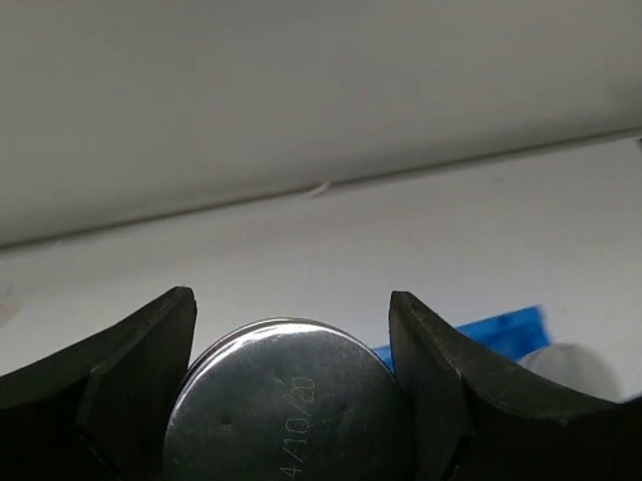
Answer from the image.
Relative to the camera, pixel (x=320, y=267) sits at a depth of 47.3 cm.
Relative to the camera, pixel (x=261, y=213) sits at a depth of 49.1 cm.
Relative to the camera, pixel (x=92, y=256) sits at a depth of 44.8 cm.
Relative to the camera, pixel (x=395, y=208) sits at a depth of 51.4 cm.
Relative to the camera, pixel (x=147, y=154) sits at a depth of 41.4 cm.
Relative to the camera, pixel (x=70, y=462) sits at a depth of 7.4 cm.
